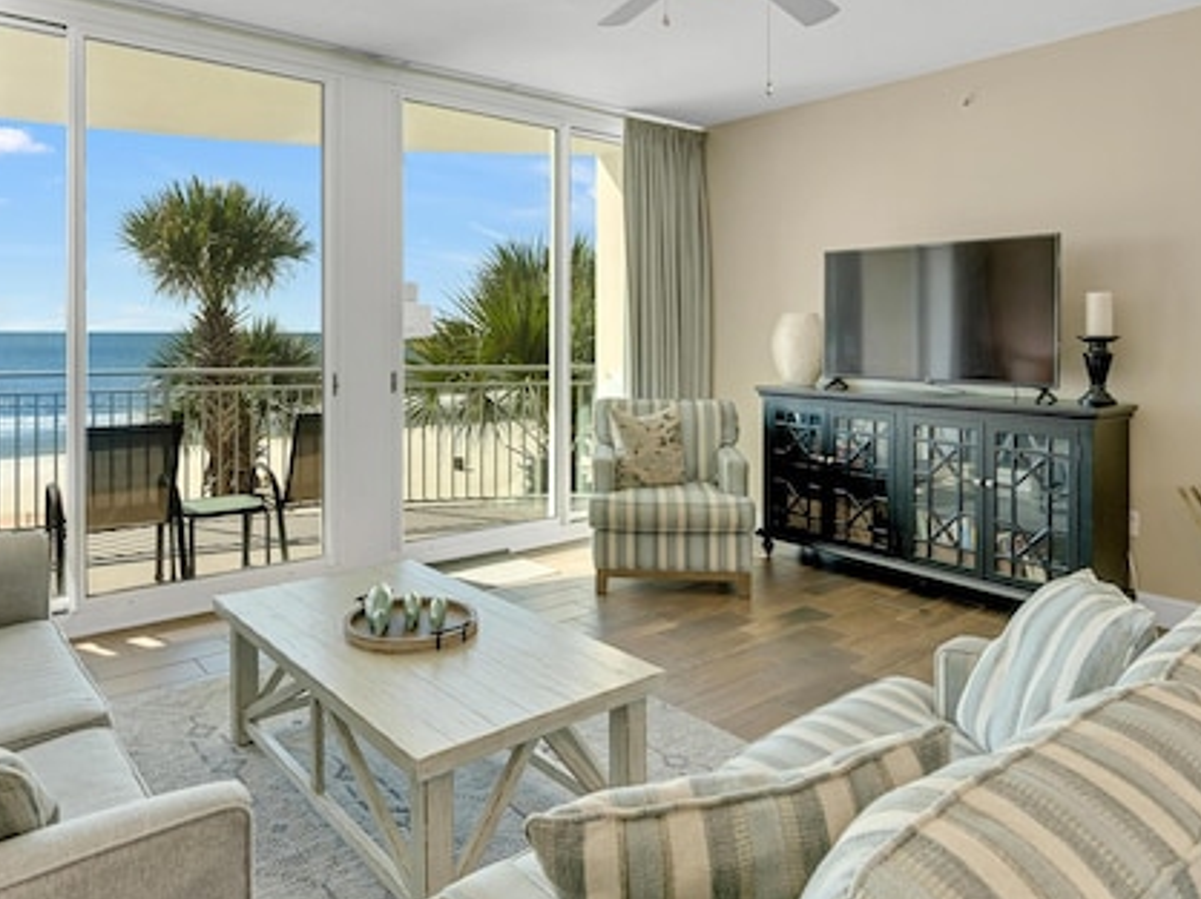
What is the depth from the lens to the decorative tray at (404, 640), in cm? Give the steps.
Edges: (343, 634), (477, 624)
Physical size across the view: about 34.6 cm
Size in the image = sqrt((477 - 343)^2 + (634 - 624)^2) = 134 px
Focal length: about 860 px
Depth = focal length * physical size / size in the image = 860 * 34.6 / 134 = 222.1 cm
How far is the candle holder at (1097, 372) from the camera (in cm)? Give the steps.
Edges: (1098, 336), (1099, 408)
Physical size across the view: about 30.2 cm
Size in the image = sqrt((1099 - 1098)^2 + (408 - 336)^2) = 72 px
Depth = focal length * physical size / size in the image = 860 * 30.2 / 72 = 360.7 cm
